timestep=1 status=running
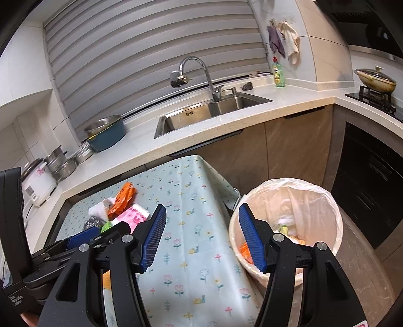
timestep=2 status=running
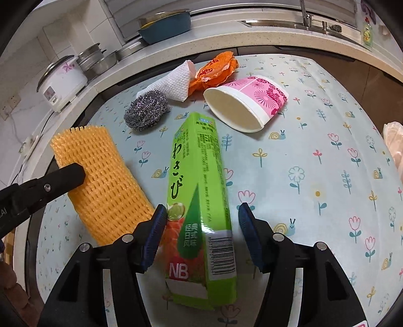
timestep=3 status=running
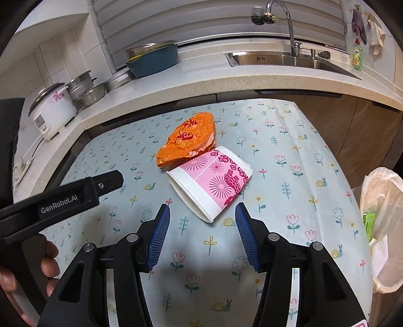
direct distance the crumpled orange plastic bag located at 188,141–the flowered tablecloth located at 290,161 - 160 mm
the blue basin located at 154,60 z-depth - 546 mm
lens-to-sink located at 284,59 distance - 595 mm
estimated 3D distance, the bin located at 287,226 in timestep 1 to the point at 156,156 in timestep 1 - 500 mm
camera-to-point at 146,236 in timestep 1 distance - 80 mm
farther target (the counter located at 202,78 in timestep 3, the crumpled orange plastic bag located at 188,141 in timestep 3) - the counter
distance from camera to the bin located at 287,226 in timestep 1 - 394 mm
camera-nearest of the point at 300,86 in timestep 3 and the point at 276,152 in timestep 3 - the point at 276,152 in timestep 3
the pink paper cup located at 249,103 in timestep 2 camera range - 138 mm
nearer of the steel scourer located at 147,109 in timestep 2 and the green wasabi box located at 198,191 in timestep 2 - the green wasabi box
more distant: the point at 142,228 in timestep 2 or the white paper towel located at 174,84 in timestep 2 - the white paper towel located at 174,84 in timestep 2
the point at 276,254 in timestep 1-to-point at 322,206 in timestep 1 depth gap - 219 mm
